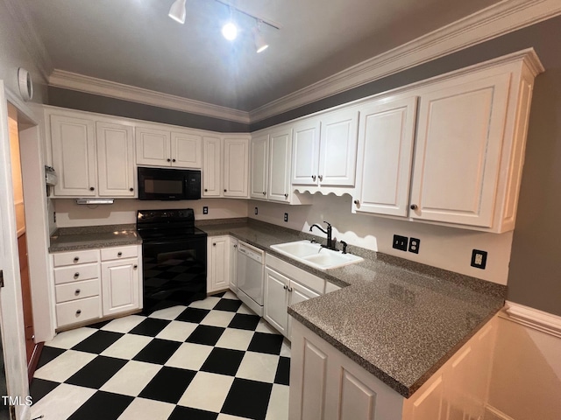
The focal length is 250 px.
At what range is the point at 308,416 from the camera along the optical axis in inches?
48.9

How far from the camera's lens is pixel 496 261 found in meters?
1.54

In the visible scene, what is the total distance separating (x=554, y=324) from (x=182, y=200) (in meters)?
3.58

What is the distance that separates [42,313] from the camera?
228 cm

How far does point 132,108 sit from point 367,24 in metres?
2.78

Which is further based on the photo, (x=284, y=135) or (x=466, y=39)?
(x=284, y=135)

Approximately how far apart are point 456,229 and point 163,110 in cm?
346

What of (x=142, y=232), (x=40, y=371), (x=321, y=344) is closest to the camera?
(x=321, y=344)

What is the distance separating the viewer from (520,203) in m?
1.46

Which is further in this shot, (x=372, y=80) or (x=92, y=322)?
(x=92, y=322)

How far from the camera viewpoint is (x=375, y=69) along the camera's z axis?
2.15 m

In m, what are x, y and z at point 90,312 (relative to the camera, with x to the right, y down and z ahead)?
(-1.93, 1.05, 2.54)

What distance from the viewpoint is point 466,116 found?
54.6 inches

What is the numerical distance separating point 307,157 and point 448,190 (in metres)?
1.27

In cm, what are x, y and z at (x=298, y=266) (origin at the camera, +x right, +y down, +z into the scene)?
(15, 48, 213)

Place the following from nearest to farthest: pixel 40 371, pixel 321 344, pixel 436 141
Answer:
pixel 321 344
pixel 436 141
pixel 40 371

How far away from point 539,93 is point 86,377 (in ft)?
11.6

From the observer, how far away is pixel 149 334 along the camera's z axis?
2451 millimetres

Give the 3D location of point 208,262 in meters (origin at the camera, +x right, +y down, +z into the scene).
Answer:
(-0.92, 0.68, 3.20)

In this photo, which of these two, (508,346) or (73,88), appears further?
(73,88)

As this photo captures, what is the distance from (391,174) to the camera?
173cm

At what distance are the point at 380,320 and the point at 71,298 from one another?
9.30ft

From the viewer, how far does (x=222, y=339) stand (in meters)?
2.41
